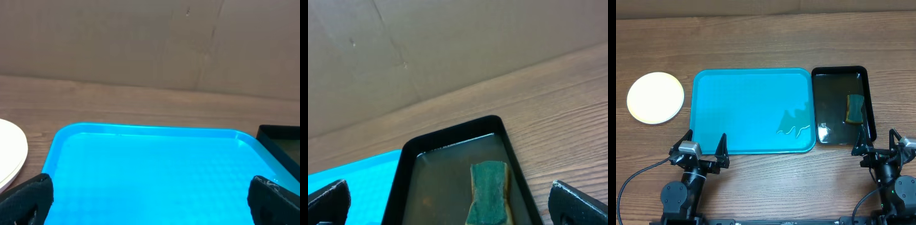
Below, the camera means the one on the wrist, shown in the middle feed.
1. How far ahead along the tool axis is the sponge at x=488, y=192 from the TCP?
Something like 12.2 centimetres.
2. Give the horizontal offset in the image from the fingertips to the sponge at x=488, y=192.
Close to 4.9 centimetres to the right.
